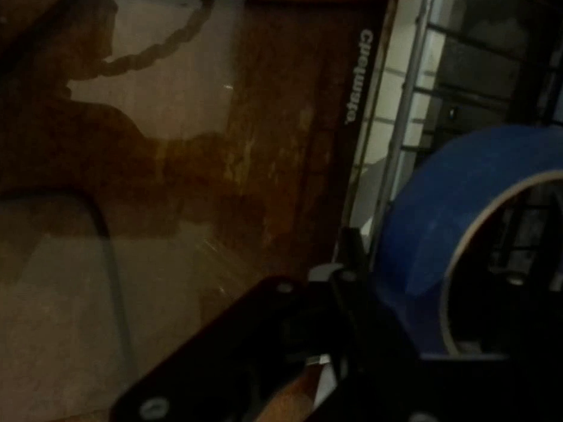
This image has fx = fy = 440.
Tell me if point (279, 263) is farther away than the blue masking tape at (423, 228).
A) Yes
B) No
A
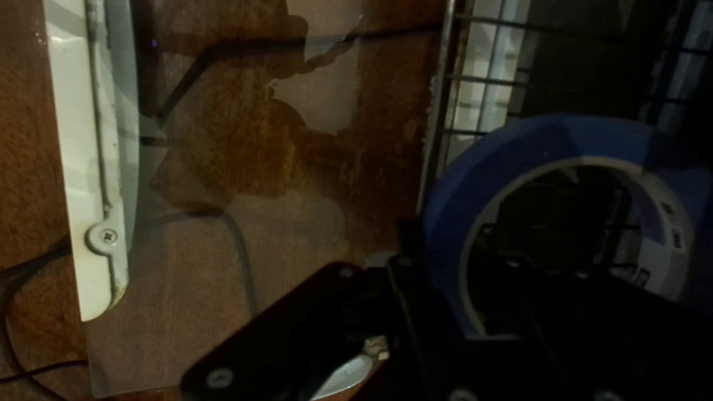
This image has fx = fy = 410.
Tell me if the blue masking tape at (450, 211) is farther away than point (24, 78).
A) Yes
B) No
B
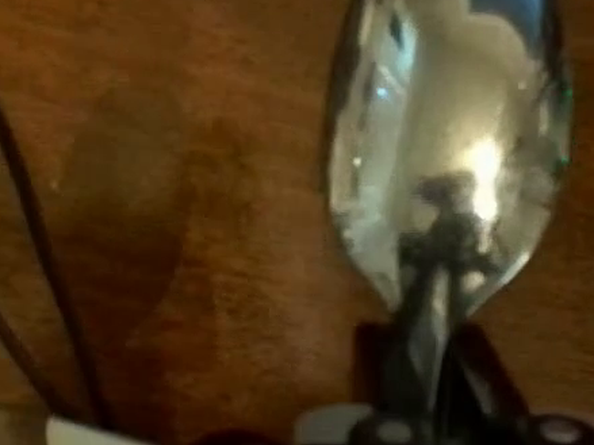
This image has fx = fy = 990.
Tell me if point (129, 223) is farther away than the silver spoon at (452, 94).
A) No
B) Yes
B
